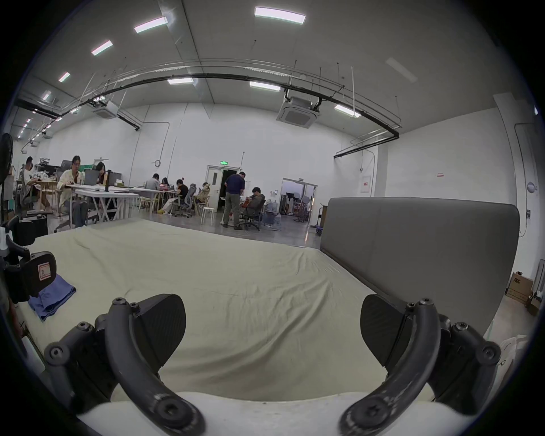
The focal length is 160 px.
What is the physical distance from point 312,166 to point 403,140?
4795 mm

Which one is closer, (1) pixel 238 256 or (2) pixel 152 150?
(1) pixel 238 256

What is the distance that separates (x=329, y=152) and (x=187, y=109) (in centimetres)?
752.4

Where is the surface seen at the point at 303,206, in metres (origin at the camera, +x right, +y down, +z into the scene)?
(1.538, -0.581, 7.761)

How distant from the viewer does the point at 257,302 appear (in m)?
0.533

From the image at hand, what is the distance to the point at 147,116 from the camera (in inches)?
226.26

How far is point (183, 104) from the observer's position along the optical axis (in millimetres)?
6024

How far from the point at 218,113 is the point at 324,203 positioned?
6.858m

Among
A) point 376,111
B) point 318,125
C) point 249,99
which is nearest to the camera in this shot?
point 376,111

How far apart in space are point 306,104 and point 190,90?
5.552m

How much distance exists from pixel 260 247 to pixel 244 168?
6329mm

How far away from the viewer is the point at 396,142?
19.122 ft

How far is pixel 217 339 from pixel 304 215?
774.0 cm

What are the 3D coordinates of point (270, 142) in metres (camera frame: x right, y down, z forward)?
(-0.093, -3.520, 6.973)

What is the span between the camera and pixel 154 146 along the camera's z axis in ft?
20.008

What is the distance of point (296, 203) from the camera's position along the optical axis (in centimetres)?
776.2

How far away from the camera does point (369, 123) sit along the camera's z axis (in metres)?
5.603

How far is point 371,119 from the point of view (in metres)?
3.414

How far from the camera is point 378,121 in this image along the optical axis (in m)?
3.387

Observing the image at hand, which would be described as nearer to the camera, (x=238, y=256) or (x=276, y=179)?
(x=238, y=256)

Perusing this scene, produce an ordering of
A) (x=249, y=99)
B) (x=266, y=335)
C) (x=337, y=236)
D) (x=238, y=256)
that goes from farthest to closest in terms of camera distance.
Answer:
(x=249, y=99)
(x=337, y=236)
(x=238, y=256)
(x=266, y=335)

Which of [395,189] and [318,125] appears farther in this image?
[318,125]

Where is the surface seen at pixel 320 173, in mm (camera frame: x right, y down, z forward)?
(2368, -2187, 7453)
